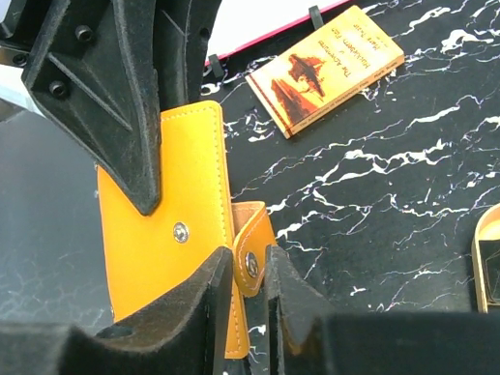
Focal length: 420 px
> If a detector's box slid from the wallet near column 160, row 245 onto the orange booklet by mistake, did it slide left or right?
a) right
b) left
a)
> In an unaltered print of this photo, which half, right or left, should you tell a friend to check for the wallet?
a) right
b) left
b)
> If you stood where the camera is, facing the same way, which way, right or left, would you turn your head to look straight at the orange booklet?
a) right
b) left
a)
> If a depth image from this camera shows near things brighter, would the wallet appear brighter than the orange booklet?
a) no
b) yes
b)
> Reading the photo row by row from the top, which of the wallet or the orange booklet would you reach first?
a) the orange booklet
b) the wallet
a)
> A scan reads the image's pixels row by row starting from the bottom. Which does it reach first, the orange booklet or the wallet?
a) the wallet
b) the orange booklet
a)
